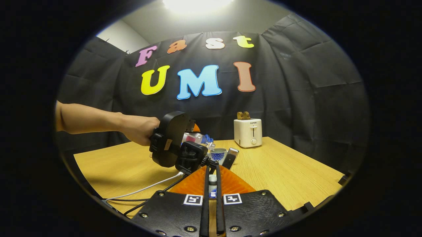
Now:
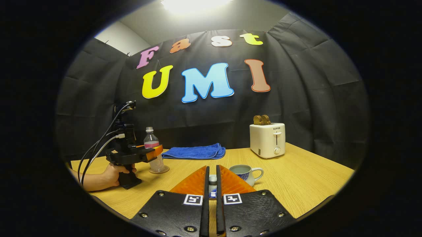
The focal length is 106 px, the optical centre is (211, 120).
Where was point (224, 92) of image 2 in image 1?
[213, 91]
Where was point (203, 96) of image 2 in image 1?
[196, 94]
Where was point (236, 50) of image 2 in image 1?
[227, 52]
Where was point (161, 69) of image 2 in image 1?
[158, 69]
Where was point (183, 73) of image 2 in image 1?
[178, 73]
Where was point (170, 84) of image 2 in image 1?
[167, 82]
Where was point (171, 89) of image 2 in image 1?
[167, 87]
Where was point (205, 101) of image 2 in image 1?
[197, 98]
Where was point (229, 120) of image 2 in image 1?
[216, 115]
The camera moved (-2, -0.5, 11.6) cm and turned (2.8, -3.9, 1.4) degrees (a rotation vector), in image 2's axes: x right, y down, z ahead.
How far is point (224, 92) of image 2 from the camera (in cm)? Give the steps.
Same point in image 1: (213, 91)
Lens distortion: too large to triangulate
Depth by eye ≈ 65.1 cm
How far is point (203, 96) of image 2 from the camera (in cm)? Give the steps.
Same point in image 1: (196, 94)
Lens distortion: too large to triangulate
Depth by eye ≈ 66.4 cm
